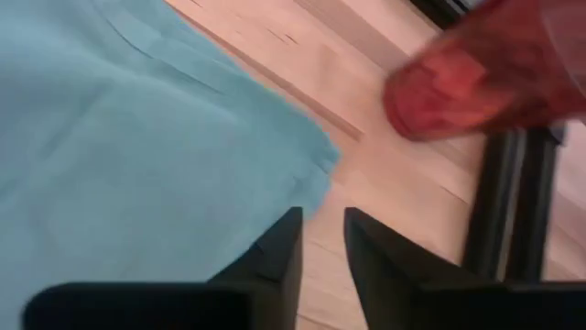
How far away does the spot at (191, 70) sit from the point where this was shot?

Approx. 175 millimeters.

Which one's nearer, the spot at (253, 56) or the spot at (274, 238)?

The spot at (274, 238).

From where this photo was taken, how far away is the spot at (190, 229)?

Approx. 161 millimeters.

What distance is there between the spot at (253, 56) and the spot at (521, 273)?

Approx. 280 millimeters.

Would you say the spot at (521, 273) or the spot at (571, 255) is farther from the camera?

The spot at (571, 255).

